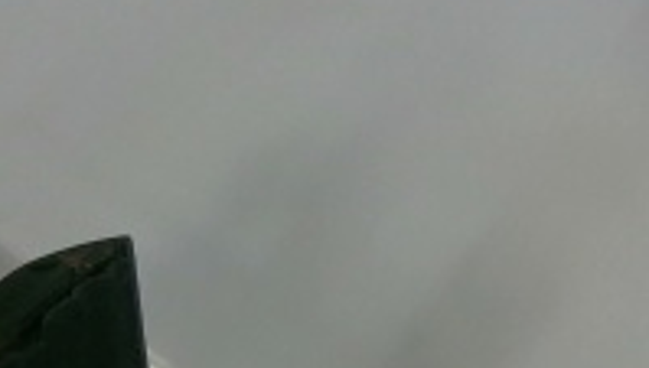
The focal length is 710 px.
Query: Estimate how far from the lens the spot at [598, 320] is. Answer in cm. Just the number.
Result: 24.7
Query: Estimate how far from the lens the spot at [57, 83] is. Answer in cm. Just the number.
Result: 30.4
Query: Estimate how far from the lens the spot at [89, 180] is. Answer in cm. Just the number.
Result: 28.3
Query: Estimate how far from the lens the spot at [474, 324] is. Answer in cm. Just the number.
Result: 24.9
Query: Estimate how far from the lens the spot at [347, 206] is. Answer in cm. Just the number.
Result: 27.3
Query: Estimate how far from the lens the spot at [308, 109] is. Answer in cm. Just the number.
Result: 29.4
